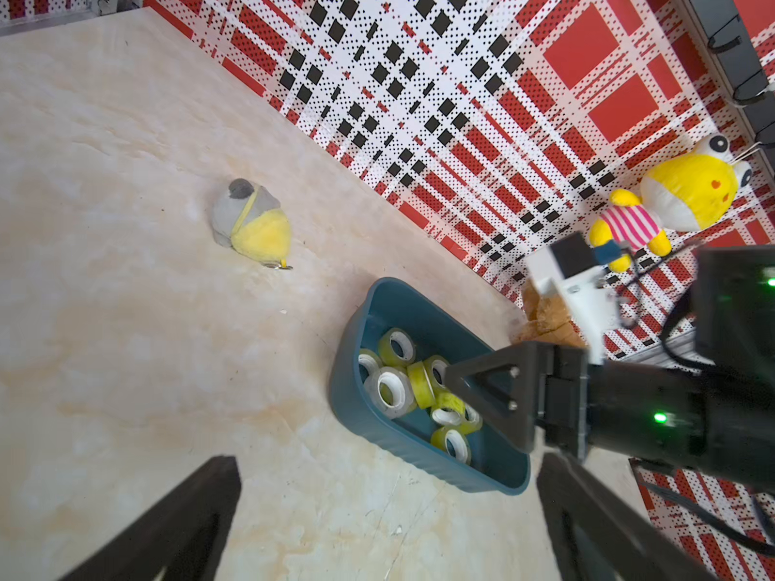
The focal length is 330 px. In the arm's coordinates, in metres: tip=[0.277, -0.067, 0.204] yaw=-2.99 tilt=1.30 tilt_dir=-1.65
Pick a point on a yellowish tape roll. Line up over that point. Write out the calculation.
Yellowish tape roll: at (448, 440)
Going straight down, the gripper lands at: (194, 548)
Gap right in the picture ≈ 0.245 m
Gap up in the picture ≈ 0.112 m
Picture right, in the arm's axes = (cos(yaw), sin(yaw)) = (cos(-2.99), sin(-2.99)) = (-0.989, -0.151)
Picture up, in the arm's axes = (-sin(yaw), cos(yaw)) = (0.151, -0.989)
Move = gap right × picture right + gap up × picture up = 0.245 × (-0.989, -0.151) + 0.112 × (0.151, -0.989) = (-0.225, -0.148) m
Goal = tip + move = (0.277, -0.067) + (-0.225, -0.148) = (0.052, -0.215) m
Length of the move = √((-0.225)² + (-0.148)²) = 0.269 m
Lined up already (within 0.02 m)? 0.269 ≥ 0.02, so no
